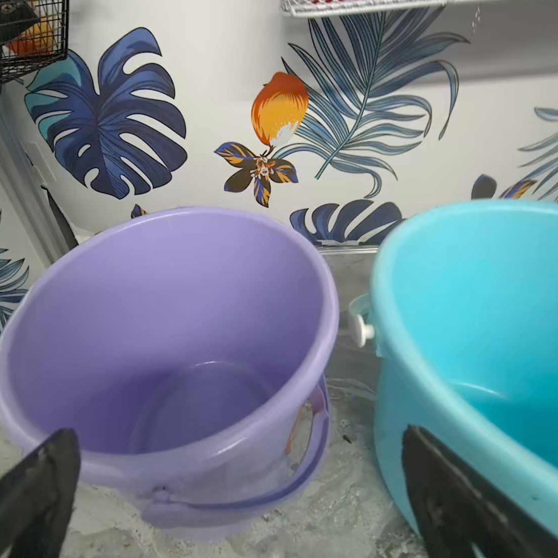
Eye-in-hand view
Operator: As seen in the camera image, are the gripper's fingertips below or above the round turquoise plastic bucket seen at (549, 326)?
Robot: below
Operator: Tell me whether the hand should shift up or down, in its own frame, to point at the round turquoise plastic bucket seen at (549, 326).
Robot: down
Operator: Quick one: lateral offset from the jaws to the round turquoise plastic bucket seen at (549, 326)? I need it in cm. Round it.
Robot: right 24 cm
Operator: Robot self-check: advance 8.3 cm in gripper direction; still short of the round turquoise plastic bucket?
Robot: yes
